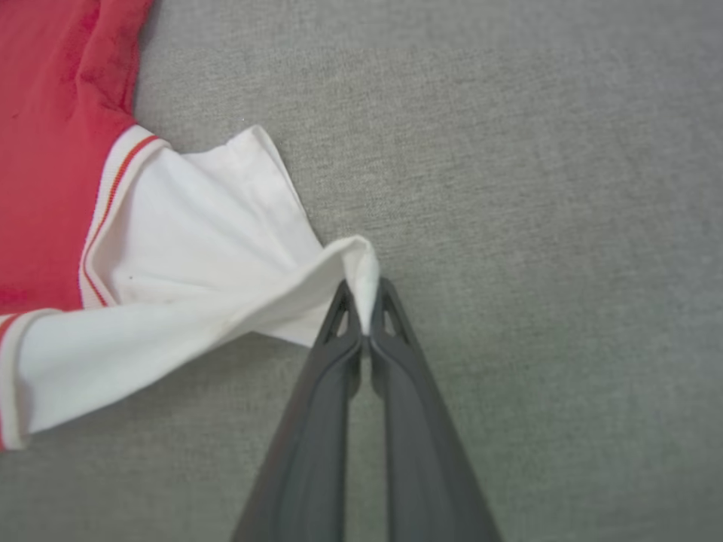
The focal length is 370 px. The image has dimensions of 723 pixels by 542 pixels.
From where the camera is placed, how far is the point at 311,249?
5.16 inches

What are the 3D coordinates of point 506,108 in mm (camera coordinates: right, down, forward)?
(56, -63, 141)

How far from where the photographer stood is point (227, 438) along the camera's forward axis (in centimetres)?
12.8

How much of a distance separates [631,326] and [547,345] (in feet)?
0.092

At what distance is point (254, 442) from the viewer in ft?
0.414

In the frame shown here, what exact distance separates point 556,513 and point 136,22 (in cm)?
27.1

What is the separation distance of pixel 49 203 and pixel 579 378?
220 mm

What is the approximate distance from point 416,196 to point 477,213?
0.023 m

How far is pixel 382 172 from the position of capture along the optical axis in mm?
142

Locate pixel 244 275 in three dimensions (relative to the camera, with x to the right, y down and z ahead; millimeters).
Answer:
(-42, 1, 133)

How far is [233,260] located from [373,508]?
0.315 ft

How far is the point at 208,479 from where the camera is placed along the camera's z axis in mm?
126

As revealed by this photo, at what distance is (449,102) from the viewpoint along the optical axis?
0.145 meters

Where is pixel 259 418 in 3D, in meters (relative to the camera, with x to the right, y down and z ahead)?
(-0.035, 0.051, 0.128)

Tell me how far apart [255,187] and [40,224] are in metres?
0.101

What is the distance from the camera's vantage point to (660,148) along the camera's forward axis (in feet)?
0.424

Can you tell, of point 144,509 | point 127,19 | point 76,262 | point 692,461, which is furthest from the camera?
point 127,19

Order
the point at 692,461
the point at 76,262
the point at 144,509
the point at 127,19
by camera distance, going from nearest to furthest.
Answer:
the point at 692,461 → the point at 144,509 → the point at 76,262 → the point at 127,19

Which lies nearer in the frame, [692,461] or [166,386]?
[692,461]

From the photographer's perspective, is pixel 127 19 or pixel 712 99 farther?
pixel 127 19

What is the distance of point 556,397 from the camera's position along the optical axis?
0.114 metres

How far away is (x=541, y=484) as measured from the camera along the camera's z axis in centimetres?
11.0
